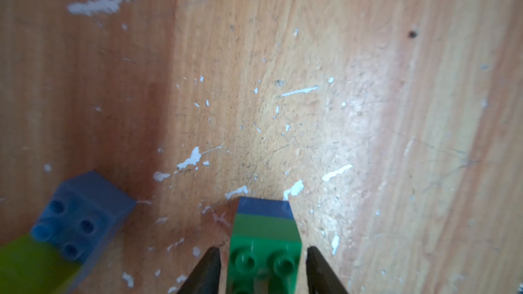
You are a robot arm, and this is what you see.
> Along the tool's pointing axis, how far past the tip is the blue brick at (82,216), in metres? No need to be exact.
0.01
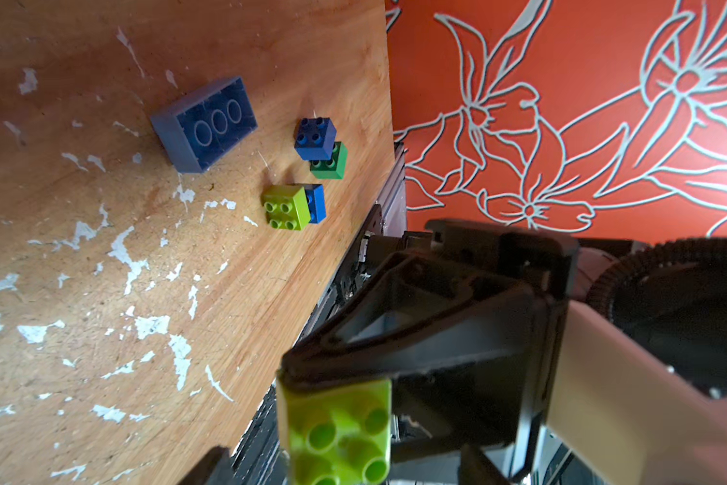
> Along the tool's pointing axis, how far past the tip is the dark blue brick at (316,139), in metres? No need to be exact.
0.27
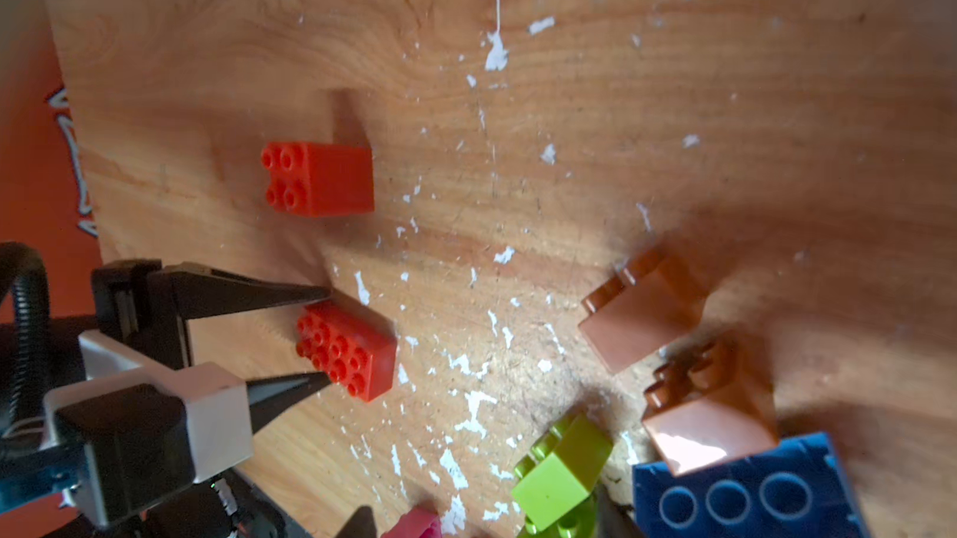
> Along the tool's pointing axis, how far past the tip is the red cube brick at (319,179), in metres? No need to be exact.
0.13
